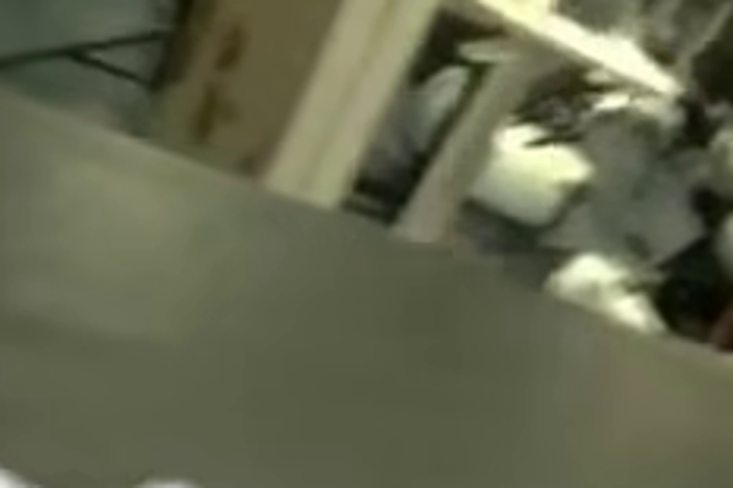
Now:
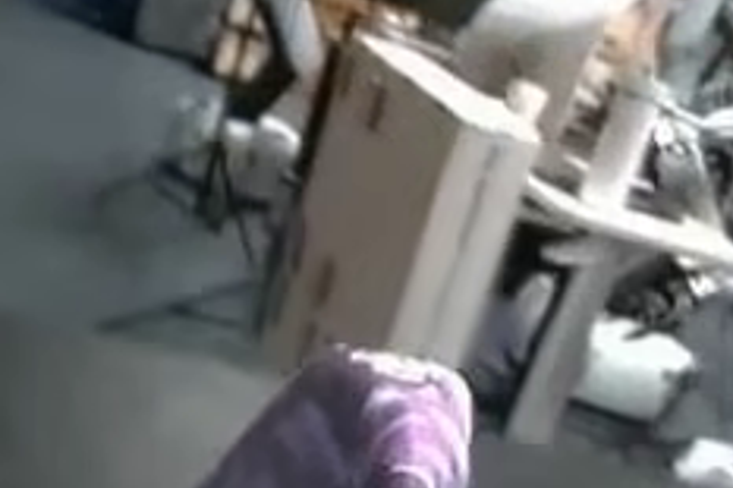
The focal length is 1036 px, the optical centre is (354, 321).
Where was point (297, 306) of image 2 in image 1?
[201, 67]
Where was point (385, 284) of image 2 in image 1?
[295, 58]
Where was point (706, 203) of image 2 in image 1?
[629, 16]
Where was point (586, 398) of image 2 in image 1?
[481, 198]
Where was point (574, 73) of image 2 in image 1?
out of view
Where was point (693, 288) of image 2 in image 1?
[601, 103]
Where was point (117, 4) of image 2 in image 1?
out of view
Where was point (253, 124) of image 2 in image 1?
out of view
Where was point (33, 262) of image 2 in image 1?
out of view
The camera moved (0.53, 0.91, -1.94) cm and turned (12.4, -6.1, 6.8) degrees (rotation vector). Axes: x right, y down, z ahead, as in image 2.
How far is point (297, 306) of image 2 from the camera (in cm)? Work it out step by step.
Match in image 1: (201, 67)
Lens distortion: small
Corrected for the turn = (201, 67) rotated by (-12.4, 6.1, -6.8) degrees = (300, 310)
Disparity in y = 310 - 306 = 4 px, too small to triangulate
Depth by eye ~ 190.3 cm
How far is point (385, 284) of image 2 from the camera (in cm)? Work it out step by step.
Match in image 1: (295, 58)
Lens distortion: small
Corrected for the turn = (295, 58) rotated by (-12.4, 6.1, -6.8) degrees = (389, 290)
Disparity in y = 290 - 284 = 6 px, too small to triangulate
Depth by eye ~ 143.7 cm
